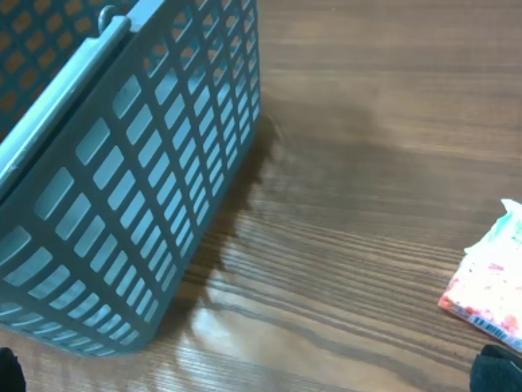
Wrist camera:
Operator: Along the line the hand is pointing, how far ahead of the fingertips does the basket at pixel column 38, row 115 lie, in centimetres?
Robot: Measured along the approach axis, the fingertips are short of the basket at pixel column 38, row 115 by 11.1cm.
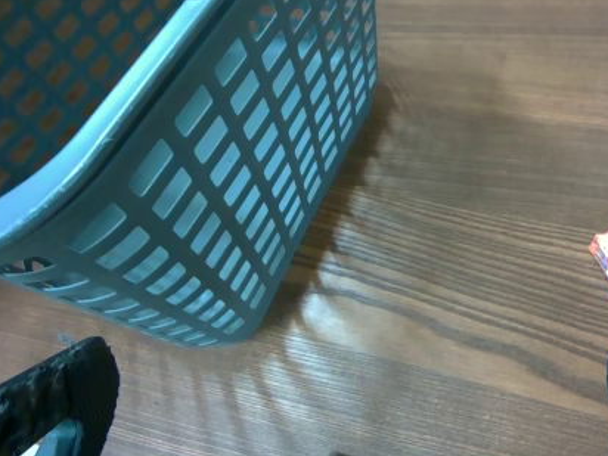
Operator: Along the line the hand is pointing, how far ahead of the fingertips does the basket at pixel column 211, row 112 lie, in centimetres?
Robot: Measured along the approach axis, the fingertips are short of the basket at pixel column 211, row 112 by 17.0cm.
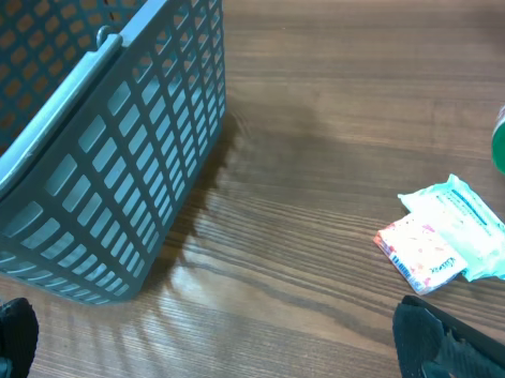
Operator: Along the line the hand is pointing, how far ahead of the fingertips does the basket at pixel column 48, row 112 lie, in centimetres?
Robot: Measured along the approach axis, the fingertips are short of the basket at pixel column 48, row 112 by 11.1cm.
